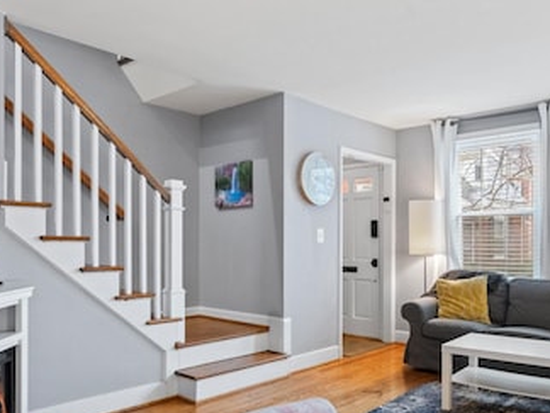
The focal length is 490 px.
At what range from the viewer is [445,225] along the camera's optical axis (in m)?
5.04

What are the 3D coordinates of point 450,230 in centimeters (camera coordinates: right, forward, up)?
(186, 497, -26)

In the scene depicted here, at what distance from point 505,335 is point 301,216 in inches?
78.6

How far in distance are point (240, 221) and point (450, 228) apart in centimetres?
218

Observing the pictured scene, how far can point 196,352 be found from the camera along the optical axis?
383cm

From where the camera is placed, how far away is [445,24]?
9.71 ft

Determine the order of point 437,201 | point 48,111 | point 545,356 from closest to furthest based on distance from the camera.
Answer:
point 545,356 → point 48,111 → point 437,201

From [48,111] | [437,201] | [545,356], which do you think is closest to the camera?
[545,356]

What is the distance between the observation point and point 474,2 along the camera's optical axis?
8.78 feet

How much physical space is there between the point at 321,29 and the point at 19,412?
2.70 metres

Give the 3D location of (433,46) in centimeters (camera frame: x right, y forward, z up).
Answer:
(108, 329, 106)

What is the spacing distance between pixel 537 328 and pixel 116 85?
4.34 metres

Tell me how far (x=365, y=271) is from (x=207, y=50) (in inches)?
125

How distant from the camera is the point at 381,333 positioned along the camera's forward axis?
5.47m

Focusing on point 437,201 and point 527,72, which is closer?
point 527,72

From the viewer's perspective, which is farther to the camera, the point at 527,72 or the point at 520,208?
the point at 520,208

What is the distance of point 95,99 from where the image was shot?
468 cm

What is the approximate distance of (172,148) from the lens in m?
5.19

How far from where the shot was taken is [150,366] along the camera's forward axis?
3.57m

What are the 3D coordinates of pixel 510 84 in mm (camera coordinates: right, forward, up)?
(1956, 3969, 1002)

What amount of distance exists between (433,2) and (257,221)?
2498 millimetres

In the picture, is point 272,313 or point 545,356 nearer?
point 545,356

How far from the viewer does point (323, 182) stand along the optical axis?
15.1 feet
